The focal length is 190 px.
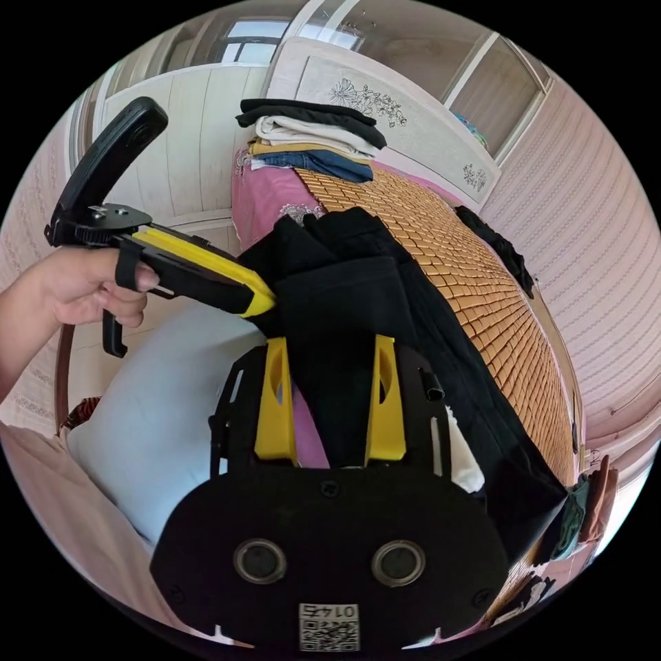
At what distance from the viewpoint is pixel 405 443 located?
0.06m

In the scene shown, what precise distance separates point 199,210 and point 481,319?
143.3 centimetres

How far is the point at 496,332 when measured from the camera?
0.33 metres

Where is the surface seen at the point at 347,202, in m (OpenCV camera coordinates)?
(0.032, -0.295, 0.363)

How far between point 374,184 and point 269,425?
0.72m

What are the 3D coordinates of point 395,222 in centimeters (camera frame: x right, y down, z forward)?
(14.7, -26.7, 39.3)

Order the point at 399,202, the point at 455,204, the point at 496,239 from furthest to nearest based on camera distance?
1. the point at 455,204
2. the point at 496,239
3. the point at 399,202

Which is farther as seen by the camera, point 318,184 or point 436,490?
point 318,184

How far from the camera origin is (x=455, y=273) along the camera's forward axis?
1.212 ft

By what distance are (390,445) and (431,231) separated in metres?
0.58

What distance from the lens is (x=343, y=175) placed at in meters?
0.43

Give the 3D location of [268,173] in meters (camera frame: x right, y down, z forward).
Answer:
(-0.159, -0.405, 0.365)

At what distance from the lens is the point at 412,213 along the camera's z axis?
1.629 ft

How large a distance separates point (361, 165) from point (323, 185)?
0.15 m

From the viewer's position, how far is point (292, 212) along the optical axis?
29.6cm

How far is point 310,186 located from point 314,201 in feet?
0.25

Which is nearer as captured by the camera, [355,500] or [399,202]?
[355,500]

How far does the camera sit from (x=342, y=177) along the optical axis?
43.4 centimetres

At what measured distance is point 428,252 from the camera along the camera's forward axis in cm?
36.7

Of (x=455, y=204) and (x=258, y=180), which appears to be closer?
(x=258, y=180)

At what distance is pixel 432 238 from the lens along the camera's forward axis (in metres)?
0.43

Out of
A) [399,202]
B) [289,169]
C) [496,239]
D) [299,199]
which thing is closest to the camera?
[299,199]

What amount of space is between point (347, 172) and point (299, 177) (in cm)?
14.1
